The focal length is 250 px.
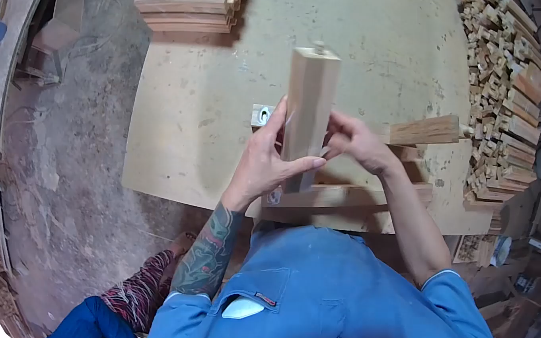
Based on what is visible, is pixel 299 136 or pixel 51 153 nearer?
pixel 299 136

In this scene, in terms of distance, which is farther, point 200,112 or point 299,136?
point 200,112

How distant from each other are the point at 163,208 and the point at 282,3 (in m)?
1.309

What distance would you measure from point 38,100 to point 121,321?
6.323 feet

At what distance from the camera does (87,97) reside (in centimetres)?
129.0

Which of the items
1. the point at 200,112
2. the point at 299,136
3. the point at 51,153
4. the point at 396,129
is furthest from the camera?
the point at 51,153

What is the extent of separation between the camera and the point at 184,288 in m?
0.337

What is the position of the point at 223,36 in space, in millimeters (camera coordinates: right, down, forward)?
(-113, -323, 528)

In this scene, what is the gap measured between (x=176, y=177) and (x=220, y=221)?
27.9 cm

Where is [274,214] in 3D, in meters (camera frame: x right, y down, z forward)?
(0.009, 0.108, 0.570)

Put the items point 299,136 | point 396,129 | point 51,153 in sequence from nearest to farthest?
point 299,136, point 396,129, point 51,153

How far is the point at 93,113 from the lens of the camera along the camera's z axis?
1318 millimetres

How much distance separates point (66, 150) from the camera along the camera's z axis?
132.1cm

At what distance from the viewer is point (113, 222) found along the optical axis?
4.641 ft

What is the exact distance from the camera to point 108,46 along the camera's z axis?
1259mm

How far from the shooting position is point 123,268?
148.3 cm

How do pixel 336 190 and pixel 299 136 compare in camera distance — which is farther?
pixel 336 190

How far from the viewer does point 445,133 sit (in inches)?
12.94

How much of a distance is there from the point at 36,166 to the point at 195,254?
2.037 meters

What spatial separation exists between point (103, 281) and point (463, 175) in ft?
7.711

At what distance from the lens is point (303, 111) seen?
0.292 metres

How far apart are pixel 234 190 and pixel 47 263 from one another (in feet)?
8.454

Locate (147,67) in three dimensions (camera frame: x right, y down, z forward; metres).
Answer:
(-0.312, -0.254, 0.527)
